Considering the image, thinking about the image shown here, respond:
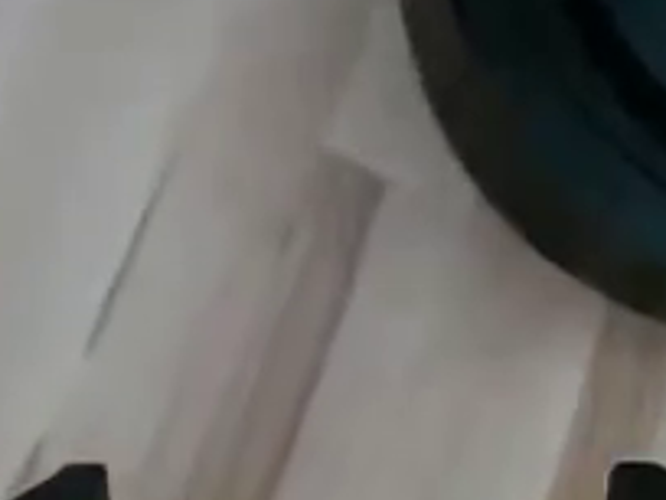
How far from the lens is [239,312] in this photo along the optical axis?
0.279 m

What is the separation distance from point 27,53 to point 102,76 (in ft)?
0.068

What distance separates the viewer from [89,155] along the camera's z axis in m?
0.281

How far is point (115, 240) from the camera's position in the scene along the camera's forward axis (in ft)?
0.908

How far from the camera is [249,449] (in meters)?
0.271

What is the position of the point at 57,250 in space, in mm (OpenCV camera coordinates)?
(-72, 0, 273)

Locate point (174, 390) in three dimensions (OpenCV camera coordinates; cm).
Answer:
(-4.1, 3.7, 27.0)

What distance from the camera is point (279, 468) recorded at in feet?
0.891

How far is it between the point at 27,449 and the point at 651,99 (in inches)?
7.01

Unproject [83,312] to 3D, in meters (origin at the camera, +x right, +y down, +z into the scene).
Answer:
(-0.065, 0.016, 0.270)

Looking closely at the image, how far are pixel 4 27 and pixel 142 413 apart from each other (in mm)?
110

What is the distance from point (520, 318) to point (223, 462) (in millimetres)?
92

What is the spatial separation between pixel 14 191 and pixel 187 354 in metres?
0.062

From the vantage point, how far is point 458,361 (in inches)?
11.41

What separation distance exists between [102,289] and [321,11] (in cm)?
10.2

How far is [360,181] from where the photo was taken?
0.297 metres

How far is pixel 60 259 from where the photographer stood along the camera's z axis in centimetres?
27.2

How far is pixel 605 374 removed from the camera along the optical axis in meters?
0.299
